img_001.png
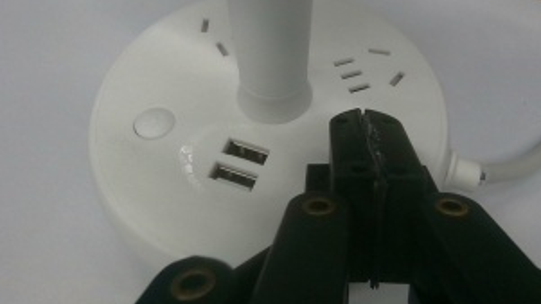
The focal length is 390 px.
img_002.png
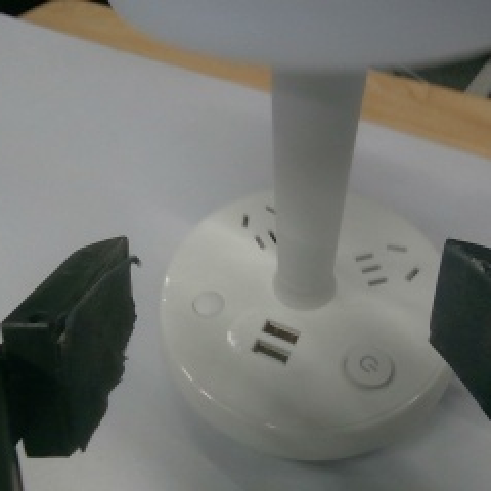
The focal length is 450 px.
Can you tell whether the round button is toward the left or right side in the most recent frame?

Right.

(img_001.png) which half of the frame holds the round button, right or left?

Left.

